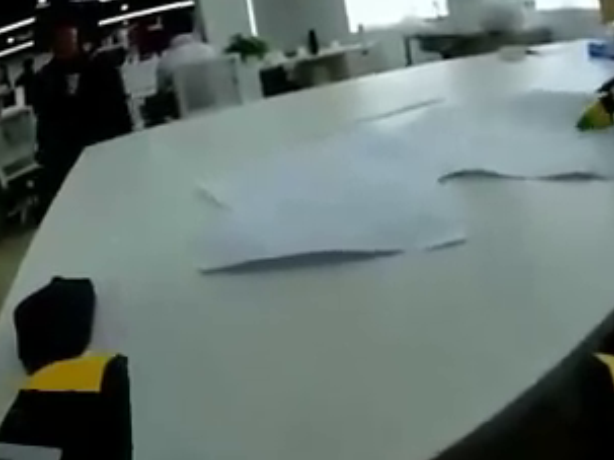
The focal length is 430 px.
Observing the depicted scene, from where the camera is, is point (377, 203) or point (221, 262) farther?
point (377, 203)

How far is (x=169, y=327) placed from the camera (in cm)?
27.8

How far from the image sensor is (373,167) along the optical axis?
491 mm

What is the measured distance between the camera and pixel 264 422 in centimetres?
19.4

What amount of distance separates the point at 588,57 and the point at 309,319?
135.7 centimetres

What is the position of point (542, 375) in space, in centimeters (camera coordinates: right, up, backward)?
(11.1, -7.6, -17.7)

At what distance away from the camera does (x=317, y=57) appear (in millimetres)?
3401

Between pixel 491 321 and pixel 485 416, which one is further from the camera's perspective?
pixel 491 321

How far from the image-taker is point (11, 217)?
3.33 m

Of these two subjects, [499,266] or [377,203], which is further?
[377,203]

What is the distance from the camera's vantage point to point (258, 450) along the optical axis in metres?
0.18

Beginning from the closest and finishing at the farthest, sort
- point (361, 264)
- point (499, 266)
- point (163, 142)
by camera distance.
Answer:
1. point (499, 266)
2. point (361, 264)
3. point (163, 142)

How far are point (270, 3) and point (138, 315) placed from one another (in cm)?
708.6

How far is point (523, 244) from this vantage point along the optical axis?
0.927 feet

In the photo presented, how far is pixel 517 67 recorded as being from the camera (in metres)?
1.05

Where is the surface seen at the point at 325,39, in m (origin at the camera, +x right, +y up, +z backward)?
(0.218, 2.539, -5.320)

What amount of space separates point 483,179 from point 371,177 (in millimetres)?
123

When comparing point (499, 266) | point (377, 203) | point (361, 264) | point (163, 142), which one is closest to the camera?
point (499, 266)

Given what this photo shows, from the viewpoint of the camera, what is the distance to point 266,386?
0.715 ft

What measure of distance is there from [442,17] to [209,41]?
3.52 metres

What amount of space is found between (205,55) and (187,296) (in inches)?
101.67

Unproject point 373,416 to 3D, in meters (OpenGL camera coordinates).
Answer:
(0.029, -0.089, -0.186)

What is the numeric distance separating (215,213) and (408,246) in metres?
0.22
